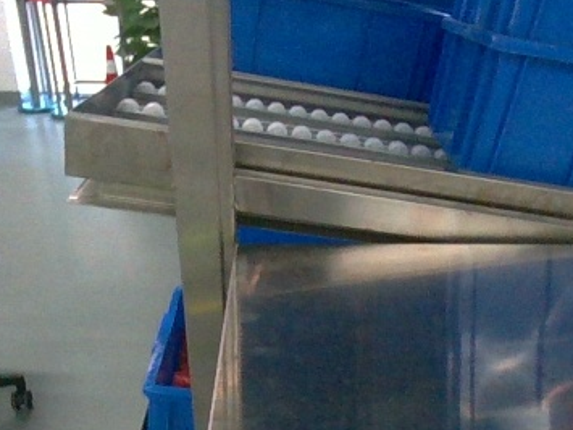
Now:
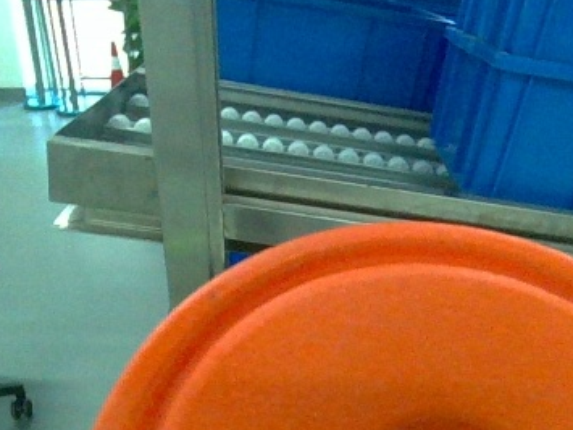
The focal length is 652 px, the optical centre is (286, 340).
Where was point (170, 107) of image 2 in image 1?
[185, 80]
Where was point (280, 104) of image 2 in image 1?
[281, 93]
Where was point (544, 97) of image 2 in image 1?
[539, 78]
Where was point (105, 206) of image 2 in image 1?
[118, 180]
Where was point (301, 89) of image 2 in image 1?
[302, 80]
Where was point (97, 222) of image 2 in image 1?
[110, 197]
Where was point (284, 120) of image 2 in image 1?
[286, 108]
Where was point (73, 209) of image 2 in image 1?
[87, 183]
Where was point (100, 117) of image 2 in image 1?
[110, 100]
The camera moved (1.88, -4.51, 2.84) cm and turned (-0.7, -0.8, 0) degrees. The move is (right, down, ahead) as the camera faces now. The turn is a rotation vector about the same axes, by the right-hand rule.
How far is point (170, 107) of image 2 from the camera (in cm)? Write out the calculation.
Same point in image 1: (185, 80)
Lens distortion: small
With the camera's turn undone = (185, 80) rotated by (0.7, 0.8, 0) degrees = (194, 71)
Shift in y = 71 − 107 = -36 px
Pixels from centre = 71 − 340 = -269 px
Depth = (focal length × move down − pixels from centre × move ahead) ÷ shift = (652 × (-4.51) − (-269) × 2.84) ÷ (-36) = (-2940.52 − (-763.96)) ÷ (-36) = -2176.56 ÷ (-36) = 60.5 cm
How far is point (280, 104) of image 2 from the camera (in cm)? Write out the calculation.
Same point in image 1: (281, 93)
Lens distortion: small
With the camera's turn undone = (281, 93) rotated by (0.7, 0.8, 0) degrees = (290, 84)
Shift in y = 84 − 104 = -20 px
Pixels from centre = 84 − 340 = -256 px
Depth = (focal length × move down − pixels from centre × move ahead) ÷ shift = (652 × (-4.51) − (-256) × 2.84) ÷ (-20) = (-2940.52 − (-727.04)) ÷ (-20) = -2213.48 ÷ (-20) = 110.7 cm
